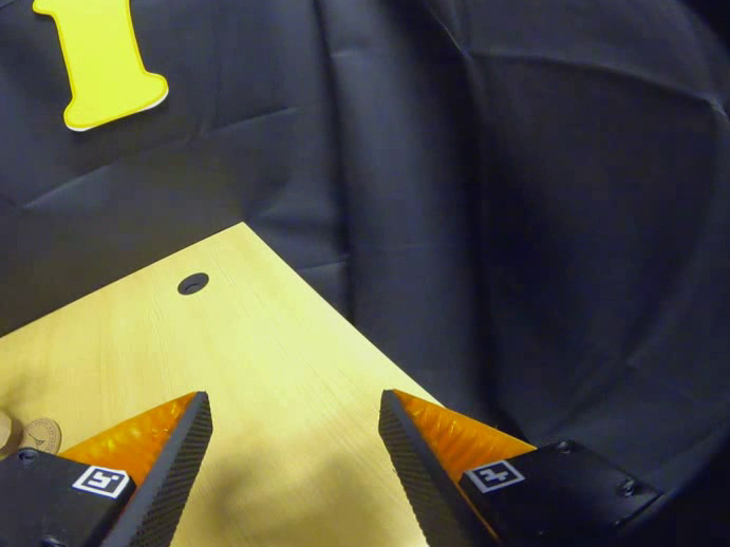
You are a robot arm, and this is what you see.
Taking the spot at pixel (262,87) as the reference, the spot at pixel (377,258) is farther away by 18 cm.
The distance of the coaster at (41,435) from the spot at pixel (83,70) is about 56 cm.
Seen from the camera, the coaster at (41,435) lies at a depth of 23 cm.
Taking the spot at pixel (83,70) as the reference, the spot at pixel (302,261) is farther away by 45 cm.
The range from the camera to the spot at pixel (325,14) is 38 cm.
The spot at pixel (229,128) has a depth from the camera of 47 cm.
